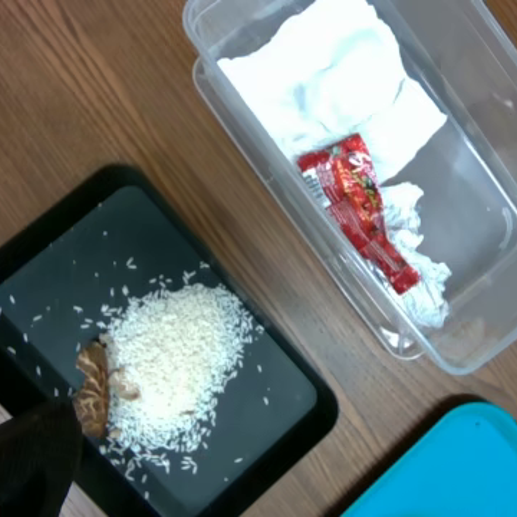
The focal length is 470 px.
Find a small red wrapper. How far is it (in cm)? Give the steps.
Position in the image: (339, 174)
Edge pixels: (329, 148), (386, 278)
Span in pixels = sqrt((386 - 329)**2 + (278 - 148)**2) = 142 px
Real span ~ 11.5 cm
Distance = focal length * real span / span in pixels = 470 * 11.5 / 142 = 38.1 cm
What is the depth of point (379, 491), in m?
0.410
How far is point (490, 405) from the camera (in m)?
0.424
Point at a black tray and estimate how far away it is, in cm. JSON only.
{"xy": [112, 223], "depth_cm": 38.1}
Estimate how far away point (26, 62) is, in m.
0.377
